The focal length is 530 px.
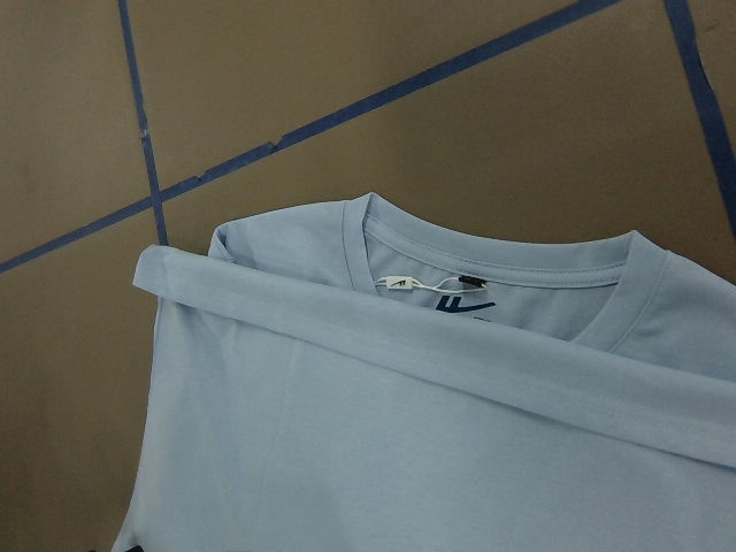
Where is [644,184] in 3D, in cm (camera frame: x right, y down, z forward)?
(14.5, -4.7, 28.1)

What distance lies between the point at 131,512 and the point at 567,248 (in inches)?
15.41

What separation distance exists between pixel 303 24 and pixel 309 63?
3.0cm

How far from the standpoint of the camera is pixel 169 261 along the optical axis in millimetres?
407

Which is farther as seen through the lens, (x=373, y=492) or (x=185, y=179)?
(x=185, y=179)

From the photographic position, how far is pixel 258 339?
380mm

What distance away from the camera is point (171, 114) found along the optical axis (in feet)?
1.455

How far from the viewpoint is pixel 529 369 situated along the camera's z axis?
0.284 meters

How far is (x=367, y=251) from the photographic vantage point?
1.160 ft

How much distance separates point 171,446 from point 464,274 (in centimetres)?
26.4

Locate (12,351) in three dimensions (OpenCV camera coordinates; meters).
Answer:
(-0.366, 0.079, 0.543)

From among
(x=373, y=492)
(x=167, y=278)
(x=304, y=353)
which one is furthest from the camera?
(x=167, y=278)

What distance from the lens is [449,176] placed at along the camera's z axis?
13.03 inches

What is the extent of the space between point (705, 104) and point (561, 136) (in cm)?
7.0

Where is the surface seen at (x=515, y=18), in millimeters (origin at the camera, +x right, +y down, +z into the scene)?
(87, -151, 314)

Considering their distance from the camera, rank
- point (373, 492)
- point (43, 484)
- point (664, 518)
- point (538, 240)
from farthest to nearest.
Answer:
point (43, 484)
point (373, 492)
point (538, 240)
point (664, 518)

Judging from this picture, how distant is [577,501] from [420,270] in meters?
0.155

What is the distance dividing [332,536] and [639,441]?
0.645 feet

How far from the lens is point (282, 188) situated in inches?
15.29

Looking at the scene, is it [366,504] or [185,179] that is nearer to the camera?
[366,504]

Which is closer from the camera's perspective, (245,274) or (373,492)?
(373,492)

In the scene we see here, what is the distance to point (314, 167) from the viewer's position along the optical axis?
376mm

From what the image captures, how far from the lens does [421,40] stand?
34.1 cm
